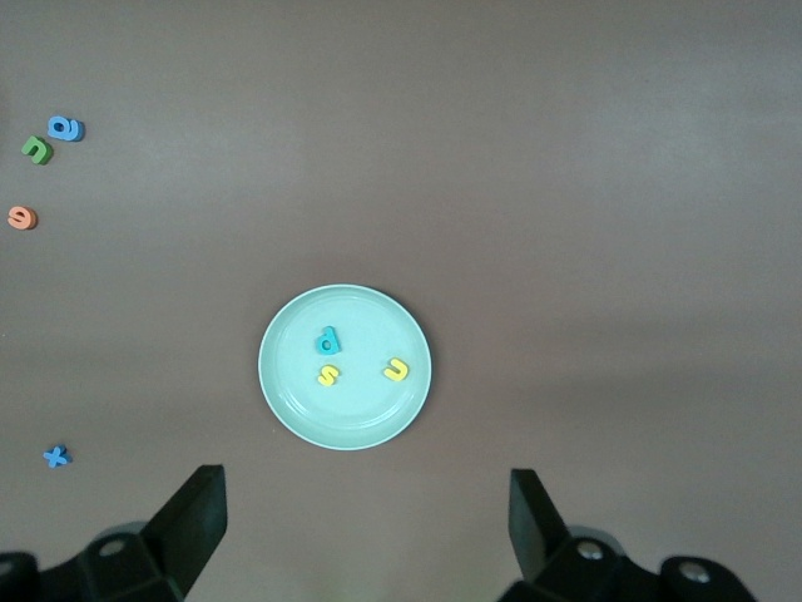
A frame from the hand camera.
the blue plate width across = 0.199 metres
